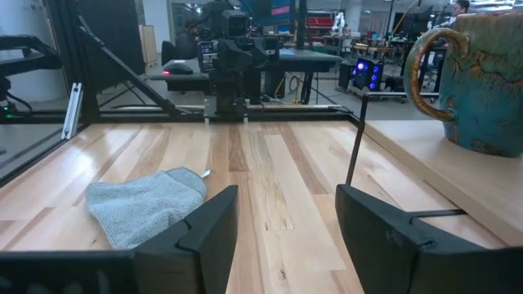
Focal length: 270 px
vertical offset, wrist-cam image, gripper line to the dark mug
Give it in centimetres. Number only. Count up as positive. 0.8
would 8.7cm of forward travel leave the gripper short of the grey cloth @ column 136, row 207 yes
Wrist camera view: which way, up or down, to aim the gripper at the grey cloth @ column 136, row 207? down
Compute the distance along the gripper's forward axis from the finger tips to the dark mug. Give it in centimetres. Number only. 12.0
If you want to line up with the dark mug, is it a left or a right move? right
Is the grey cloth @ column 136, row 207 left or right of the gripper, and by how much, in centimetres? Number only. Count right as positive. -17.9
